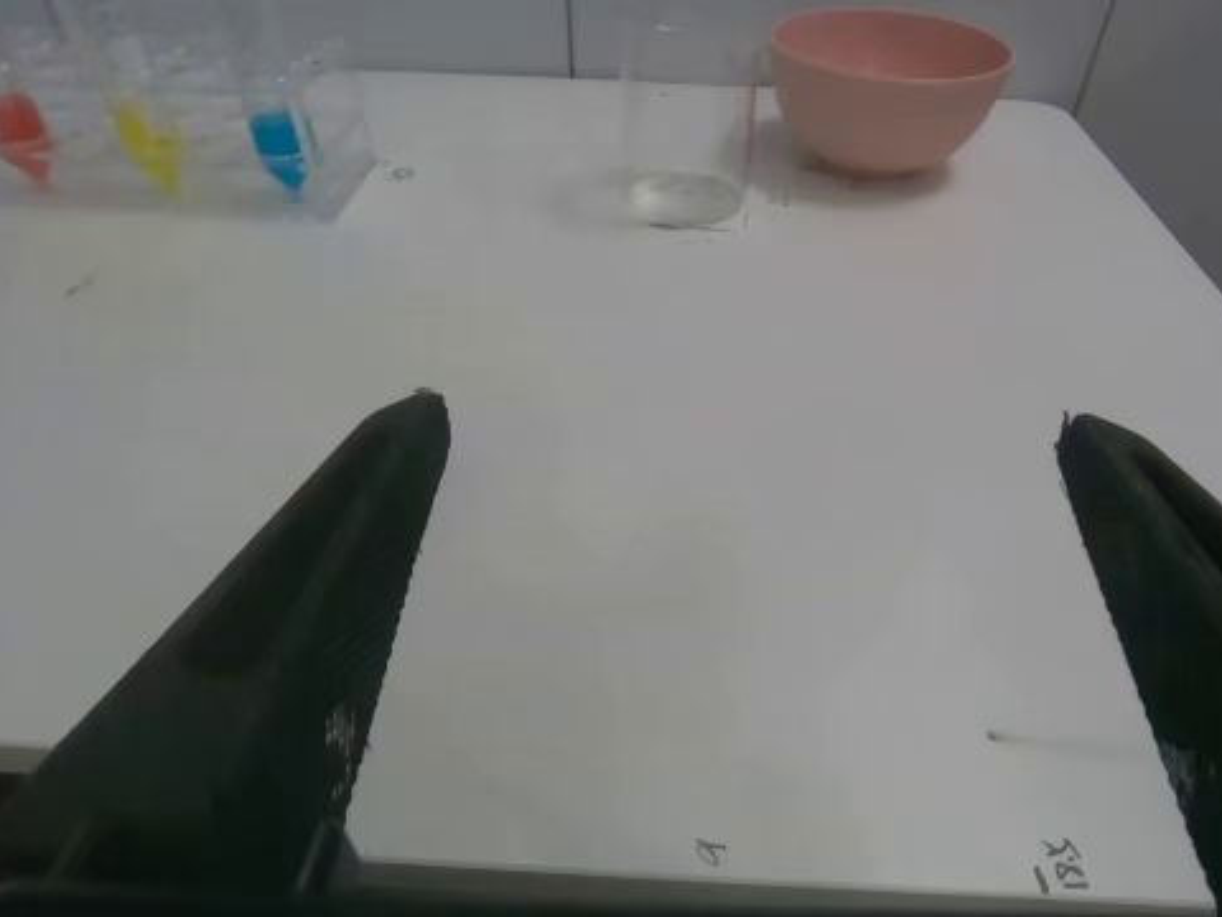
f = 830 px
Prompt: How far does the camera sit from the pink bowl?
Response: 17.9 inches

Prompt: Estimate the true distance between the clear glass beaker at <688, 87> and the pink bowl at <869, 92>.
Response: 4.1 inches

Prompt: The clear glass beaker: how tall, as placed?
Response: 3.7 inches

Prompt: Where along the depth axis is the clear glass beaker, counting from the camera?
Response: 16.7 inches

